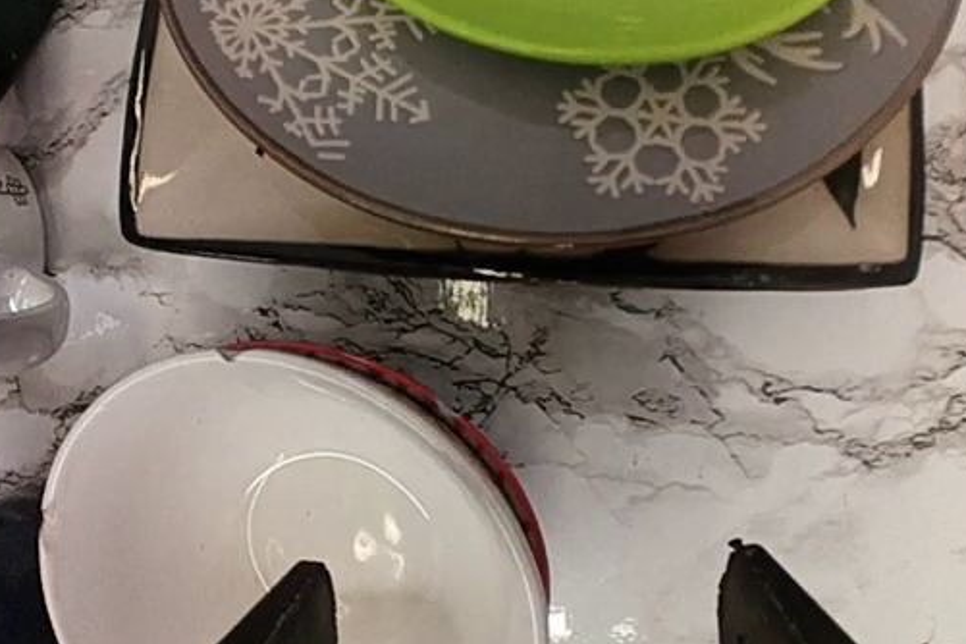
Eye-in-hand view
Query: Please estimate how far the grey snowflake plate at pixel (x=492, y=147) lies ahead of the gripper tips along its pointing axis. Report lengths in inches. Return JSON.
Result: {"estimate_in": 2.9}
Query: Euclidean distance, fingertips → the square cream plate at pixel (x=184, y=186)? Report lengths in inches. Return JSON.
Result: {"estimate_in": 5.1}
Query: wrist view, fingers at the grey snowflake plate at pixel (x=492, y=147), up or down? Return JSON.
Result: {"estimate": "up"}
